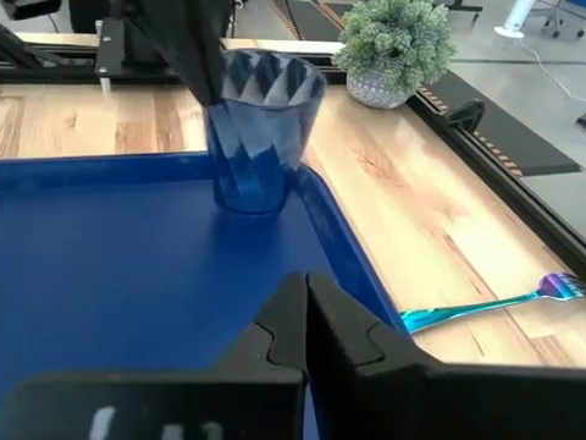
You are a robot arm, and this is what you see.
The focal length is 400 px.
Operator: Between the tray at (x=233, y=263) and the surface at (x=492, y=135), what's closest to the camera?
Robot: the tray at (x=233, y=263)
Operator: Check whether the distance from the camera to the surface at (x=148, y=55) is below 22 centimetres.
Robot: no
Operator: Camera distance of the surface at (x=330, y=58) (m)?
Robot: roughly 0.620 metres
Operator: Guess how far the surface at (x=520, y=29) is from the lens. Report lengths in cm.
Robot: roughly 436.9 centimetres
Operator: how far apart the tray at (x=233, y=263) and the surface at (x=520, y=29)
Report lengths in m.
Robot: roughly 5.129 metres
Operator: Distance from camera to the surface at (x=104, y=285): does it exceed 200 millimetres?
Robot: yes
